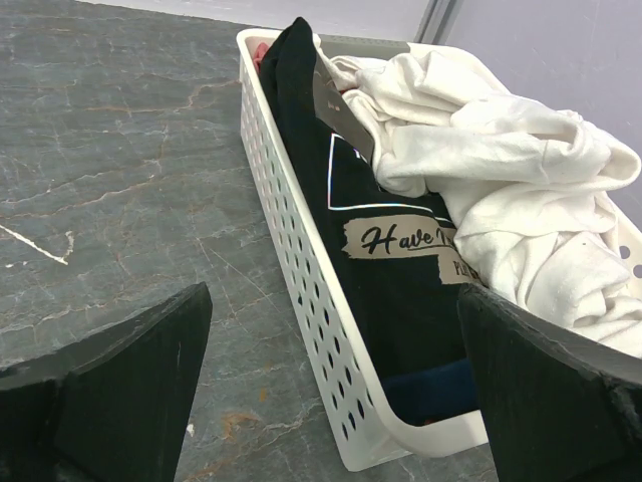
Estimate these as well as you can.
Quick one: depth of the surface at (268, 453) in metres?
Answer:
Around 0.210 m.
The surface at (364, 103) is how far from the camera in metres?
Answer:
Looks like 0.279 m.
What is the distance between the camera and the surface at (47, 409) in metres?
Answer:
That's 0.067 m.
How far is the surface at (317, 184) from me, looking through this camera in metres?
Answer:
About 0.211 m.
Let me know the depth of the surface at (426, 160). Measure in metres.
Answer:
Close to 0.219 m.
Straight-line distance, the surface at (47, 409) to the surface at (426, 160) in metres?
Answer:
Estimated: 0.192 m.
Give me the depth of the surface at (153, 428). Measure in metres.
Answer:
The camera is 0.104 m from the surface at (153, 428).
